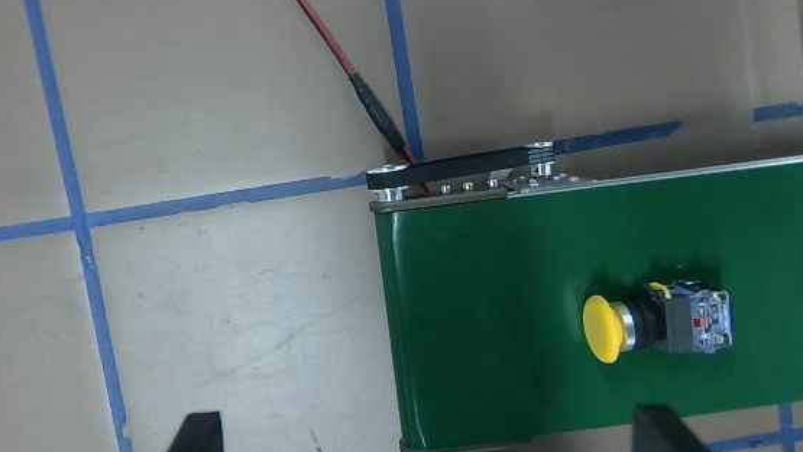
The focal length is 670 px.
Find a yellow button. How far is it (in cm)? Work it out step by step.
Pixel: (605, 332)
Edges: (596, 294), (612, 362)
Size in the image = sqrt((612 - 596)**2 + (362 - 294)**2) = 70 px
Actual size ~ 4.0 cm
Distance from the camera = focal length * actual size / size in the image = 670 * 4.0 / 70 = 38.3 cm
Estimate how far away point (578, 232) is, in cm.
40.4
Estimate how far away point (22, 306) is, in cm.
47.9
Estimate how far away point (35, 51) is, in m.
0.461
